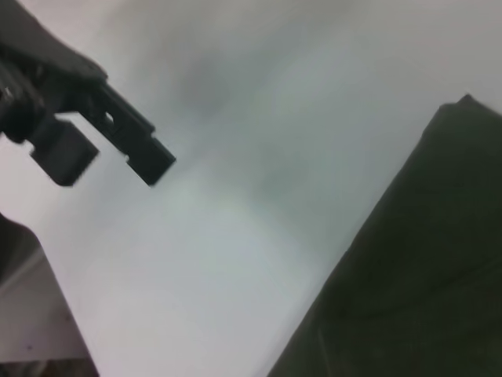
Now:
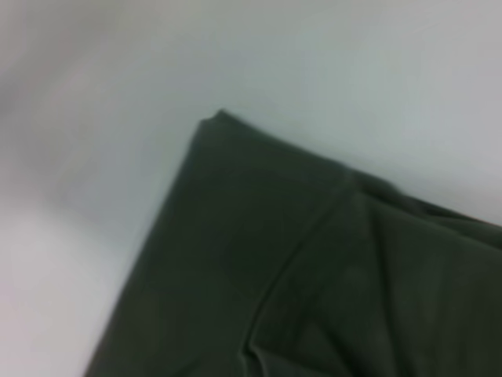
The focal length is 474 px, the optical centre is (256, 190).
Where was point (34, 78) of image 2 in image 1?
[253, 51]
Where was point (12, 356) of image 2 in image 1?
[196, 324]
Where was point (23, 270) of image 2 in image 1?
[218, 241]
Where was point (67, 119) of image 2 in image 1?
[279, 95]
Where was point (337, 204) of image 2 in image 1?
out of view
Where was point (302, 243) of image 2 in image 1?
out of view
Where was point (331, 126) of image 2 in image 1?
out of view
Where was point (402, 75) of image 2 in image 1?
out of view
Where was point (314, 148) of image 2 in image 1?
out of view
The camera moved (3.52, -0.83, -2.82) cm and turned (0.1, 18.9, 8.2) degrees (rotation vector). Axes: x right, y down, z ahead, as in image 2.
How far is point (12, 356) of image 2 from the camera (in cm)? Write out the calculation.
Match in image 1: (196, 324)
Lens distortion: small
Without the rotation = (196, 324) rotated by (-0.1, -18.9, -8.2) degrees = (47, 358)
Shift in x = 47 - 12 = 35 px
Pixels from centre = 47 - 256 = -209 px
Depth = (focal length * move right - pixels from centre * move ahead) / shift = (474 * 3.52 - (-209) * (-2.82)) / 35 = (1668.48 - 589.38) / 35 = 1079.1 / 35 = 30.8 cm
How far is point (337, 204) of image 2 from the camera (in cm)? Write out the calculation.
Match in image 1: out of view, so can't triangulate
Depth ≈ 30.7 cm
